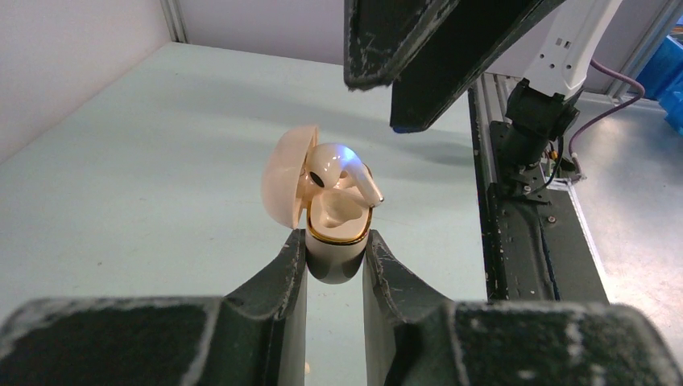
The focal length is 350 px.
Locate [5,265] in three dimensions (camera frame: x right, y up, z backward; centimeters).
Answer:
(-39.3, -8.4, -39.9)

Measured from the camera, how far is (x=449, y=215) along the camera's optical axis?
0.494 meters

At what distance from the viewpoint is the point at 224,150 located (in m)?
0.561

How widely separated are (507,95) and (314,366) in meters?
0.661

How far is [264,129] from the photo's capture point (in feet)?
1.997

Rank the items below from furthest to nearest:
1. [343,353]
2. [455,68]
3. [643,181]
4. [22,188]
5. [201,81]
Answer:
[201,81]
[643,181]
[22,188]
[343,353]
[455,68]

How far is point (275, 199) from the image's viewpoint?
11.5 centimetres

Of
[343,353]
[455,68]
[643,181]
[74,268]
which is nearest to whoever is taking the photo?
[455,68]

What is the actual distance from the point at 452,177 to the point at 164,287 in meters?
0.429

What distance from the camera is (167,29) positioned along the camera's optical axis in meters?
0.832

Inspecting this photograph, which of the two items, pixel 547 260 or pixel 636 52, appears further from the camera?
pixel 636 52

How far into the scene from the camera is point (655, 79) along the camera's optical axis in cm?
73.3

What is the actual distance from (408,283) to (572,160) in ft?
2.037

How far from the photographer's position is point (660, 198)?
53.9 cm

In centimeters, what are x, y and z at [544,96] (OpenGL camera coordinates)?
(27.6, 13.3, -47.3)

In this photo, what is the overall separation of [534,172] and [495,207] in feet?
0.355

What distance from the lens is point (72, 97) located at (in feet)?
2.015

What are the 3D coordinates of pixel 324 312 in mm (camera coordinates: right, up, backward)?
(-21, -131, -382)

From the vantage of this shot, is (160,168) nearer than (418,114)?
No

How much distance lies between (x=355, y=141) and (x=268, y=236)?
0.238m

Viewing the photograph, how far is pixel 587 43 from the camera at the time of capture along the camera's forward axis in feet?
1.360

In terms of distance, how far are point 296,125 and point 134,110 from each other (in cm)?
29.7

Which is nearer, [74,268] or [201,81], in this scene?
[74,268]
